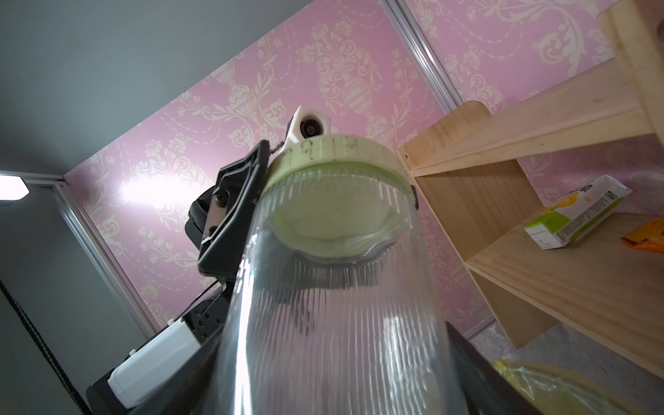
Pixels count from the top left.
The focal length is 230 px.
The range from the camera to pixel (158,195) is 654 mm.
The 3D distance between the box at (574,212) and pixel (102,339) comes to 1106 mm.
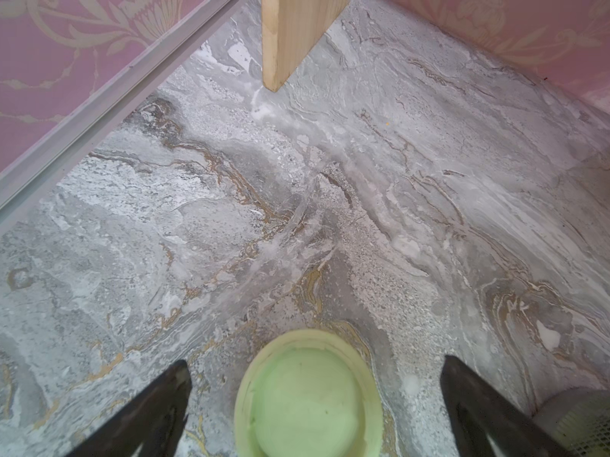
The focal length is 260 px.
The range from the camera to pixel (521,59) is 342 mm.
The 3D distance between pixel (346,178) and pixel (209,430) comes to 187 mm.
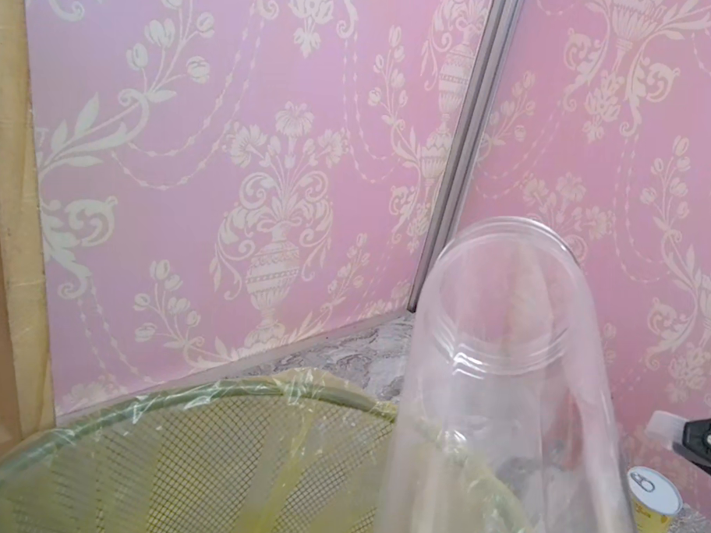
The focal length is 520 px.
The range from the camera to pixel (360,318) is 946 mm.
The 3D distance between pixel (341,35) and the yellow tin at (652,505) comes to 651 mm.
